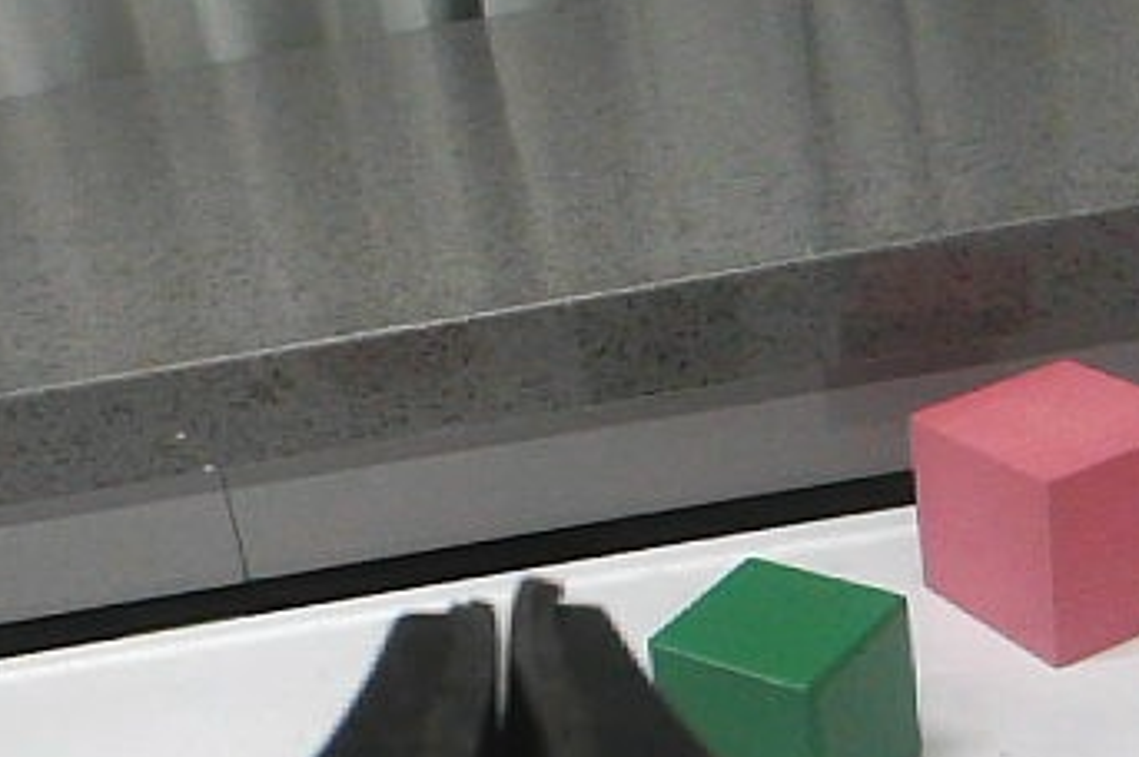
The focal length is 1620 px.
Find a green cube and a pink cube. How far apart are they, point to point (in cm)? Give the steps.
Green cube: pixel (785, 669), depth ≈ 40.0 cm
Pink cube: pixel (1067, 479), depth ≈ 44.7 cm
Offset across the image ≈ 9.5 cm
Depth offset = 44.7 - 40.0 = 4.7 cm
Distance = √(offset across the image² + depth offset²) = √(9.5² + 4.7²) = 10.6 cm
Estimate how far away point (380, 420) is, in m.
0.549
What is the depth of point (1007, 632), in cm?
48.3
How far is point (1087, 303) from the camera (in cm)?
54.1
